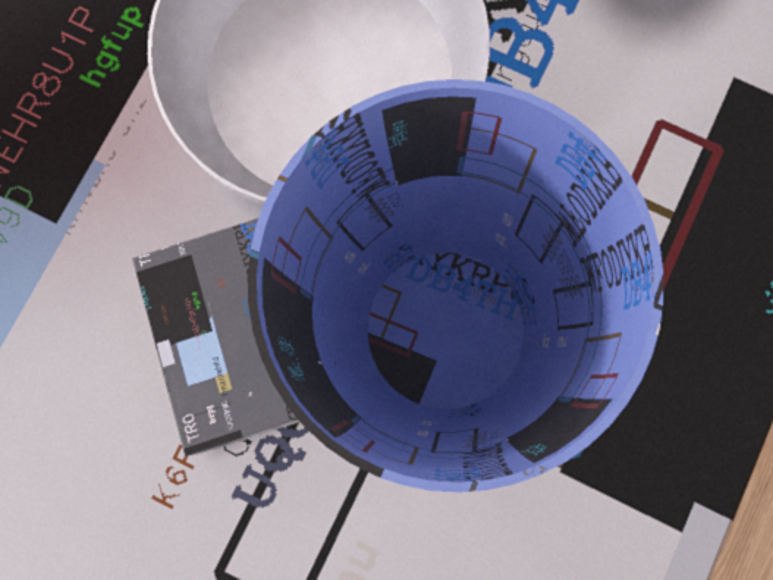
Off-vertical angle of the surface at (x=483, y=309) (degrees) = 90
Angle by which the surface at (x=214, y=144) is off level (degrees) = 57
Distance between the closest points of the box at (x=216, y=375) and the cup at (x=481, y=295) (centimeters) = 1.5
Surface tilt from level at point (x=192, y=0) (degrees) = 73
